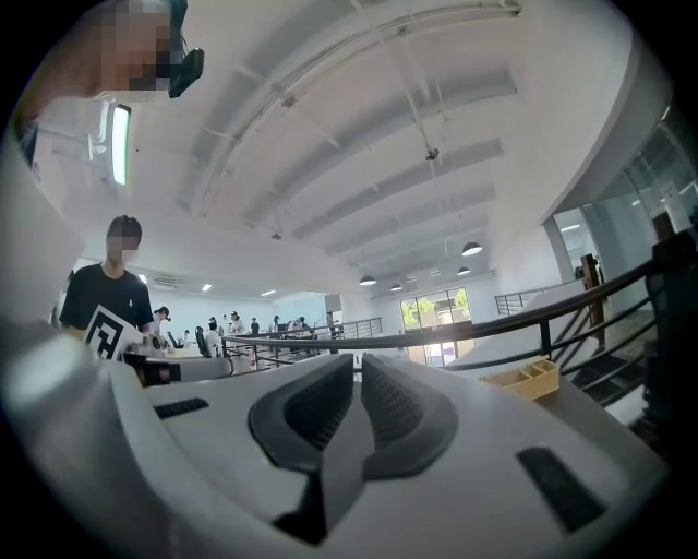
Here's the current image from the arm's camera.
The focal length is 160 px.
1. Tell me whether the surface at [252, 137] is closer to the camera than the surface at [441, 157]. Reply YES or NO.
YES
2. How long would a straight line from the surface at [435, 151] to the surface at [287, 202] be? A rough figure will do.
~9 ft
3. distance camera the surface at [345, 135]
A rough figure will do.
~7 ft
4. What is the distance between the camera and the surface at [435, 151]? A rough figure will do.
~5 ft
